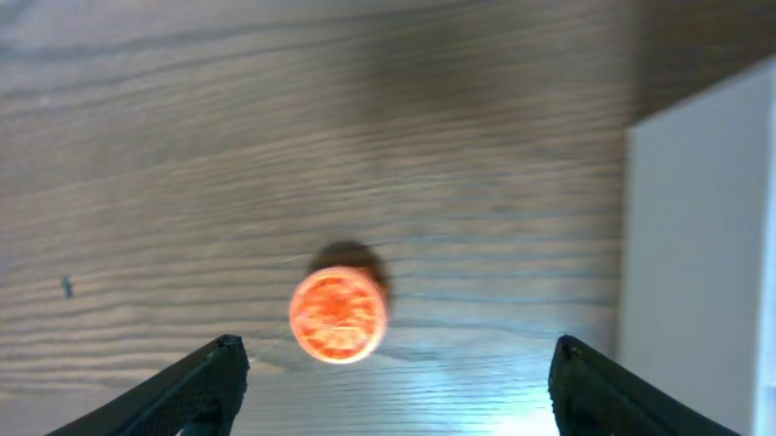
[request] In this wrist-cam shot, is the small orange round toy at x=337, y=315 right of the fingers?
1) No
2) Yes
[reply] 1
[request] how far forward along the tool axis is the small orange round toy at x=337, y=315 relative to the finger tips
1) 3.4 cm
2) 9.3 cm
3) 5.6 cm
[reply] 2
